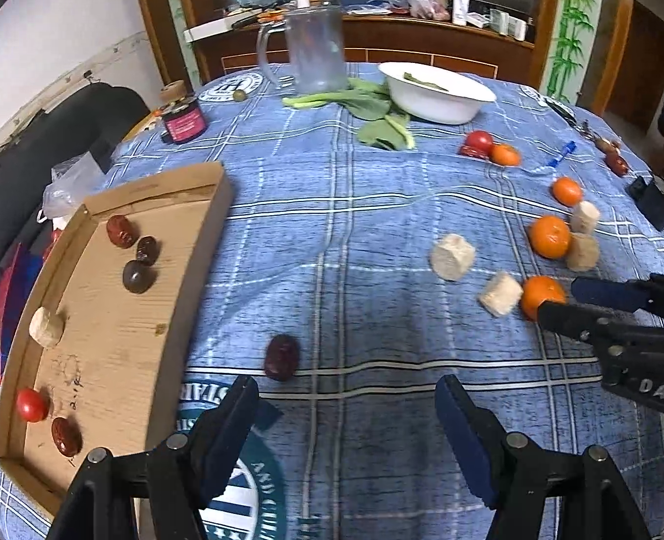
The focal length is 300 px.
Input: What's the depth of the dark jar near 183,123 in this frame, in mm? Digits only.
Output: 344
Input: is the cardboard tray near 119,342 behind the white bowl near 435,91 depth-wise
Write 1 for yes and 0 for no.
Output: 0
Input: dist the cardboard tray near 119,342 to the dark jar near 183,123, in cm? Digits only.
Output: 30.4
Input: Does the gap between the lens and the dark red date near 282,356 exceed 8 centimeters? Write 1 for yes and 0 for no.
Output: 1
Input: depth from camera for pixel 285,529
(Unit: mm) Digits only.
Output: 112
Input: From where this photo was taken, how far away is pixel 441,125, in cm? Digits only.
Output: 32.7
